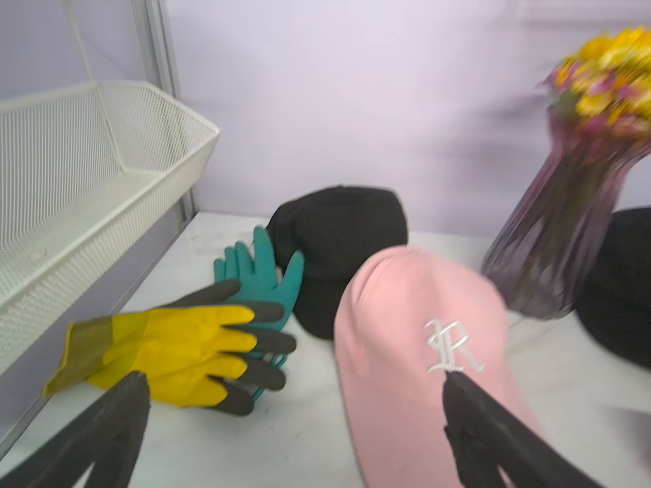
| the pink LA cap at 421,321 forward separation from fingertips along the approach axis | 5 inches |
| L/R offset from the jaws to the pink LA cap at 421,321 | Right 4 inches |
| end effector tip to the black fabric at 342,222 distance | 12 inches |
